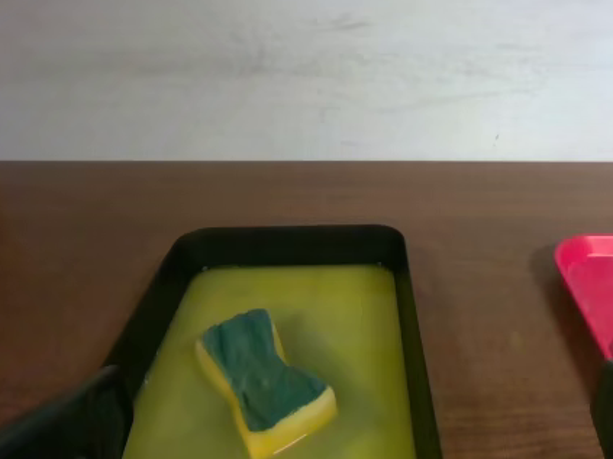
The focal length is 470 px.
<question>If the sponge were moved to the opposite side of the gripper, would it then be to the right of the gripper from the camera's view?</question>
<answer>yes</answer>
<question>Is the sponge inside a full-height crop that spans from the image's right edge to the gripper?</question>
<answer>no</answer>
